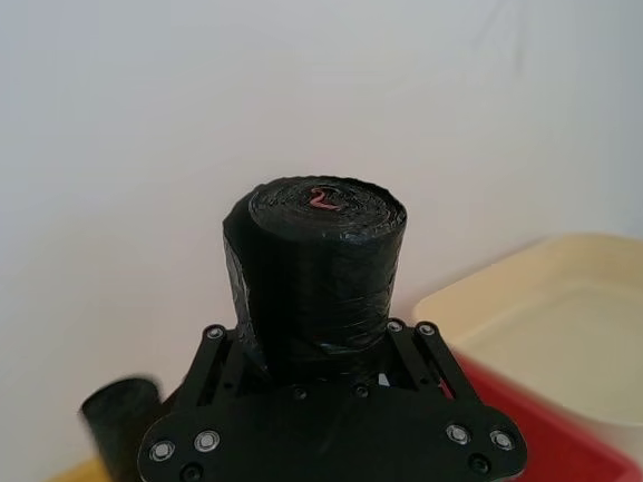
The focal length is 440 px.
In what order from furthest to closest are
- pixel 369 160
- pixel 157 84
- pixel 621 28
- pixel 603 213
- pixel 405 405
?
pixel 603 213, pixel 621 28, pixel 369 160, pixel 157 84, pixel 405 405

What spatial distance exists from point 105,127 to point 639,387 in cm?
54.7

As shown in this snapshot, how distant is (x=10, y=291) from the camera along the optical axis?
1.077 feet

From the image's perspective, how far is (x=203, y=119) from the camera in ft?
1.221

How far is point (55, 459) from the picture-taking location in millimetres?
373

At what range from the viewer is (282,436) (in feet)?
0.324

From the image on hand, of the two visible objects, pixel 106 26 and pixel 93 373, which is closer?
pixel 106 26

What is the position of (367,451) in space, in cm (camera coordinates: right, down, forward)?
(1.0, 4.6, 9.6)

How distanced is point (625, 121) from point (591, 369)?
42.5cm

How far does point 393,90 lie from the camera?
1.520 feet

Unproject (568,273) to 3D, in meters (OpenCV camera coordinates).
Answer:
(0.353, 0.046, 0.629)

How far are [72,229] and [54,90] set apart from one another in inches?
4.07

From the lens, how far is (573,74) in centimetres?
60.0

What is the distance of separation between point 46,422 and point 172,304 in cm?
14.2

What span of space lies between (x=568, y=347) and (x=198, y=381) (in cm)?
50.6

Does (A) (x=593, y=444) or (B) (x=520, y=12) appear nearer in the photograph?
(A) (x=593, y=444)

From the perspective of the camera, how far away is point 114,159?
344 mm

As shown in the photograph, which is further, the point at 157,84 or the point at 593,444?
the point at 157,84

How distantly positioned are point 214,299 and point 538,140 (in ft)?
1.555

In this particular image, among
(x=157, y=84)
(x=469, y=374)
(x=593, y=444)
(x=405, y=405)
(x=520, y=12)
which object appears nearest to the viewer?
(x=405, y=405)

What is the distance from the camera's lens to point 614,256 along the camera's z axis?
1.972 feet

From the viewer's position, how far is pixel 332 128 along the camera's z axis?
43.6 cm

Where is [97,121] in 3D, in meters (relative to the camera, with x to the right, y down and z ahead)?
(-0.171, -0.091, 0.332)
